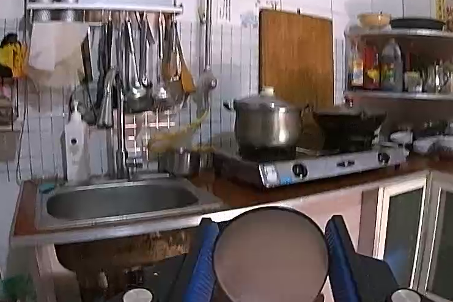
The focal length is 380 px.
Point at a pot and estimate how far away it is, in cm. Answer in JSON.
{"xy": [268, 123], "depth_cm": 127.7}
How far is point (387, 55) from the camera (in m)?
1.920
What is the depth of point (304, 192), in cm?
118.0
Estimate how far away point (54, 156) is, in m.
1.241
